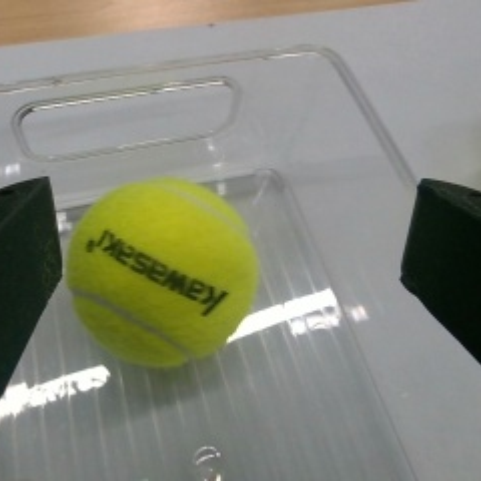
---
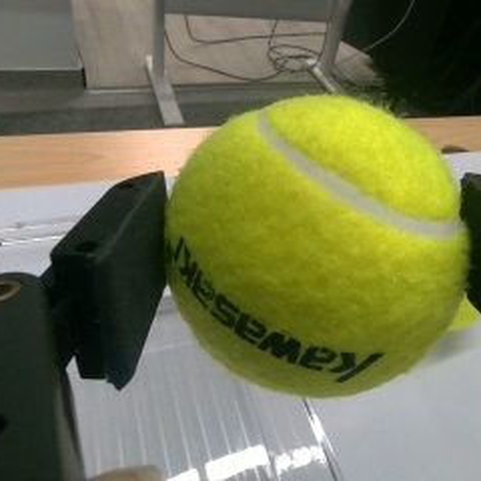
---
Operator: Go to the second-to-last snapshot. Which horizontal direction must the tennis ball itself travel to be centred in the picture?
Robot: right
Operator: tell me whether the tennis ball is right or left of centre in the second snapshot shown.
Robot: right
